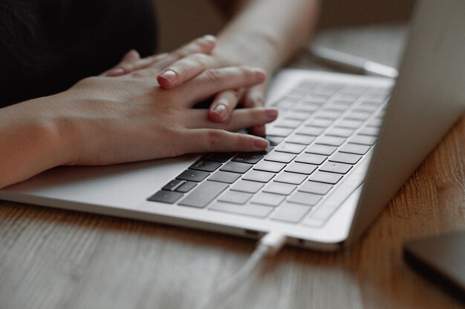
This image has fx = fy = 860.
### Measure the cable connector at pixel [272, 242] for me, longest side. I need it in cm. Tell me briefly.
Around 1.9 centimetres, longest side.

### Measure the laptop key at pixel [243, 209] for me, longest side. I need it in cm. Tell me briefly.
Around 4.2 centimetres, longest side.

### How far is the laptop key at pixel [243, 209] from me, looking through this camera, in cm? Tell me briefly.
Around 57.4 centimetres.

